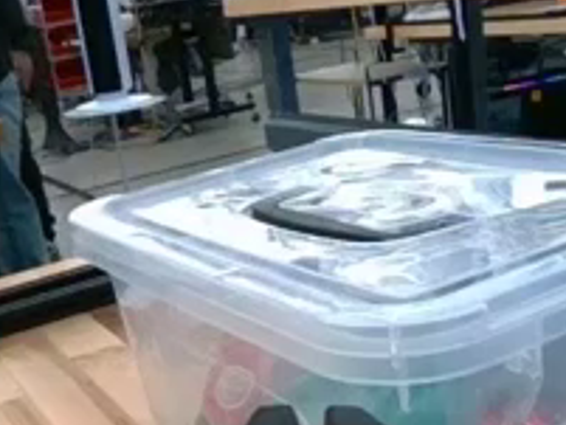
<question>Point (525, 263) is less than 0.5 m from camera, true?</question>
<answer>yes</answer>
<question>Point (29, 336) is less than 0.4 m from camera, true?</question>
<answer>no</answer>
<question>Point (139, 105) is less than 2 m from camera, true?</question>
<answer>no</answer>
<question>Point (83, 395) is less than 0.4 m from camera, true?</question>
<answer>no</answer>
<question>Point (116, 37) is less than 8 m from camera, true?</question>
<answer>yes</answer>
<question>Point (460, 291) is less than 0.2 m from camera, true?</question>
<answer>no</answer>
